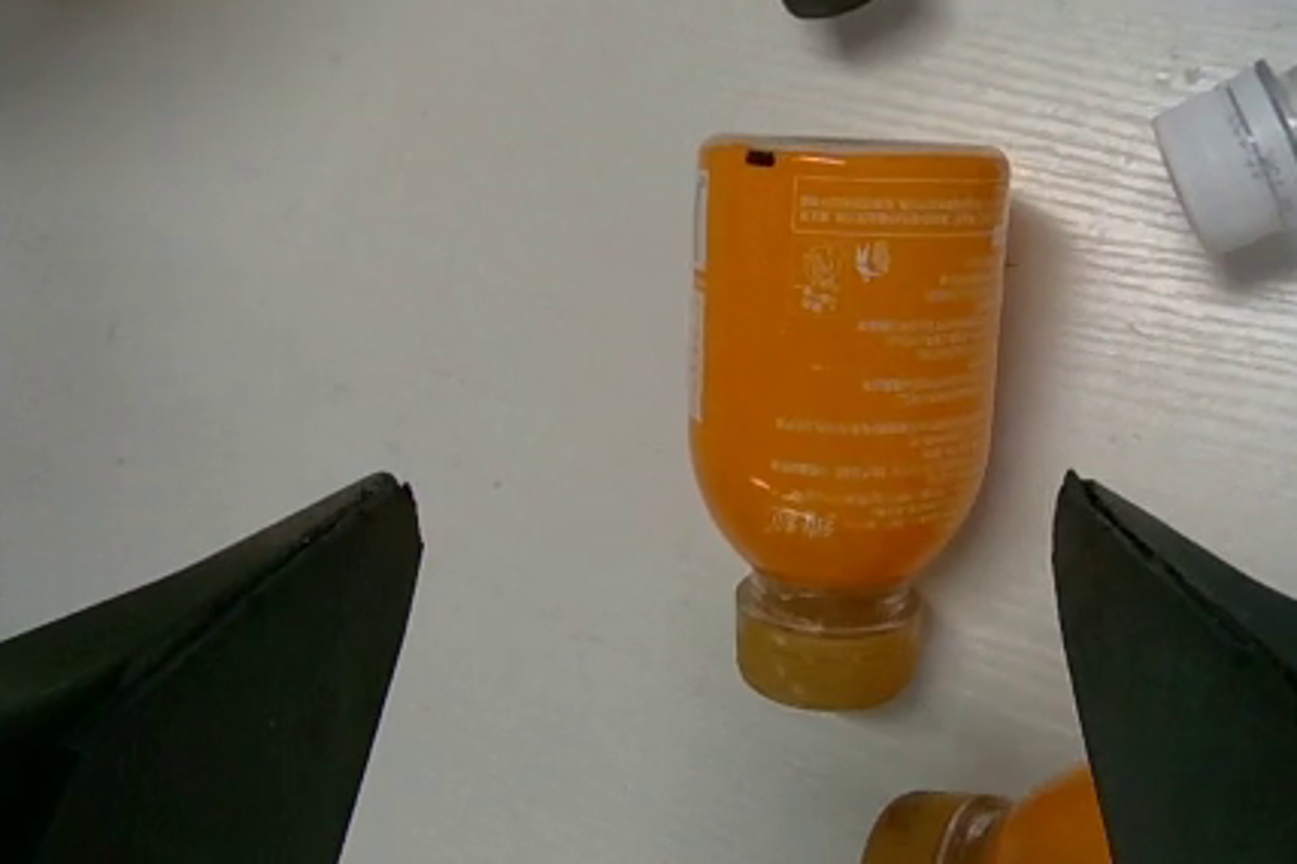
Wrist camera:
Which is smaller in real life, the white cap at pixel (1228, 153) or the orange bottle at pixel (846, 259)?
The white cap
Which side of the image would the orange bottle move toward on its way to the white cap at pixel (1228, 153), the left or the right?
Right
